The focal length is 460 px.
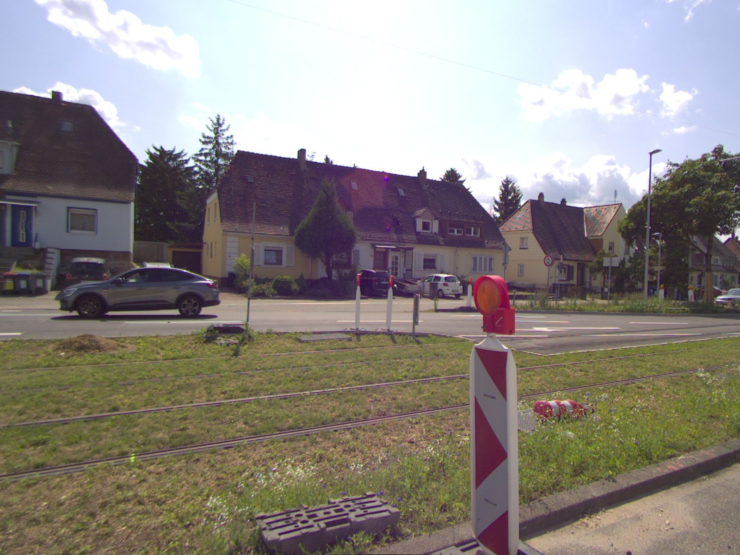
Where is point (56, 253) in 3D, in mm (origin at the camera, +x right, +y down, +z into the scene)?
(-16504, -1215, 24821)

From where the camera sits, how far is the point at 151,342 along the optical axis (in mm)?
9493

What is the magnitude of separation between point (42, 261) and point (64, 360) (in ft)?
57.6

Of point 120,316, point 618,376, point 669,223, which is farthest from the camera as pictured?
point 669,223

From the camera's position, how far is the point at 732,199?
2558 cm

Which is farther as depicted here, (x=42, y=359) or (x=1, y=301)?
(x=1, y=301)

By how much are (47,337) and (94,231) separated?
18.8m

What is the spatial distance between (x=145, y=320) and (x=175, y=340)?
365cm

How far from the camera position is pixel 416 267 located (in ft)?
116

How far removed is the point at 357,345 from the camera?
10237mm

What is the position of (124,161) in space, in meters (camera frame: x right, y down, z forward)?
(-14.55, -6.66, 27.82)

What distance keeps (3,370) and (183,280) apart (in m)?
7.75

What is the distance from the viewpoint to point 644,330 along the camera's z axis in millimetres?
14831

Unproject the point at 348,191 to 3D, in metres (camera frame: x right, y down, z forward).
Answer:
(-1.64, -6.41, 35.42)

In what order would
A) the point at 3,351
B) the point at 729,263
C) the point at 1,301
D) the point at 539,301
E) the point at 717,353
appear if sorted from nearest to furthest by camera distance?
the point at 3,351 → the point at 717,353 → the point at 1,301 → the point at 539,301 → the point at 729,263

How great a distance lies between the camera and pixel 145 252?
110ft

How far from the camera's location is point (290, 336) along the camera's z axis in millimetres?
10702

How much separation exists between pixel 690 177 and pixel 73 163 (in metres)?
36.7

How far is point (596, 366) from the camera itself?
8481mm

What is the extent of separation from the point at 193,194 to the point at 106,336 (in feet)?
120

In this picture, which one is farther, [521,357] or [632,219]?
[632,219]

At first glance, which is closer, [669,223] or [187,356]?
[187,356]

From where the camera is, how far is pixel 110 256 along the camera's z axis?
26157 mm
